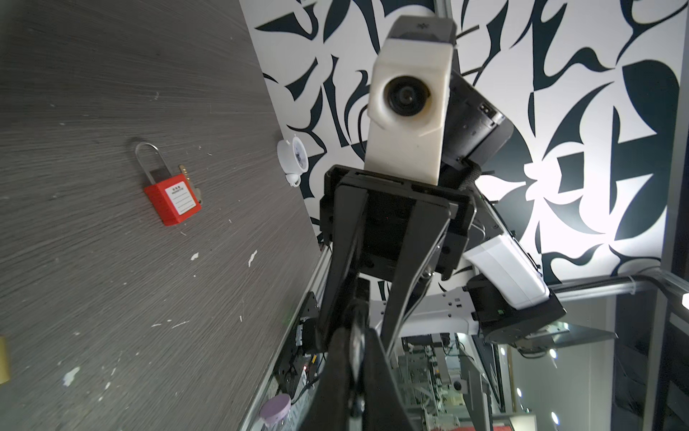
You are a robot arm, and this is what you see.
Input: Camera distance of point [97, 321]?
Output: approx. 20.1 cm
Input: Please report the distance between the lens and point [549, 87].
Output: approx. 57.4 cm
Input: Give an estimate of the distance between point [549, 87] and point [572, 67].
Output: approx. 5.6 cm
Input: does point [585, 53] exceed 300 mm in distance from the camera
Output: yes
